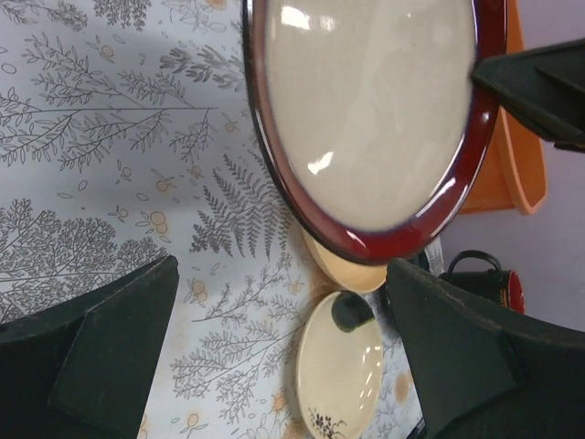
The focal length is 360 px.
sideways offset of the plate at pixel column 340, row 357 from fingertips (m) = right 0.060
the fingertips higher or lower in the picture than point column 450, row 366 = higher
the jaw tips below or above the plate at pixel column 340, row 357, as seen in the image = above
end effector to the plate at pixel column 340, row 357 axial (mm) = 54
